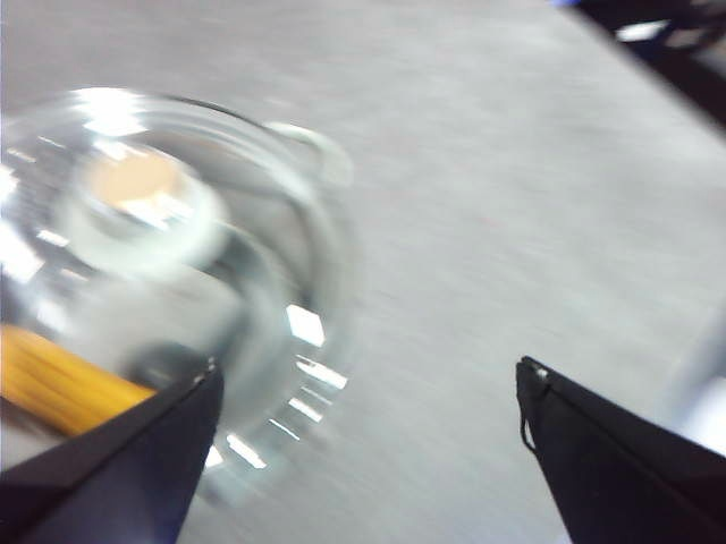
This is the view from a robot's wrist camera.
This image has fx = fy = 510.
Prompt: After mirroring the image top-to-bottom, on which side of the gripper, left or right, would the lid sit?
[A] right
[B] left
Response: B

Prompt: If this picture were rotated 90 degrees clockwise, which of the lid or the corn would be further left?
[A] the corn
[B] the lid
Response: A

Prompt: To separate the corn from the lid by inserting the gripper between them, on which side of the corn does it enter in the image, right or left?
[A] right
[B] left
Response: A

Prompt: Using top-left origin pixel coordinates, which of the lid or the corn has the minimum vertical coordinate?
[A] the lid
[B] the corn
Response: A

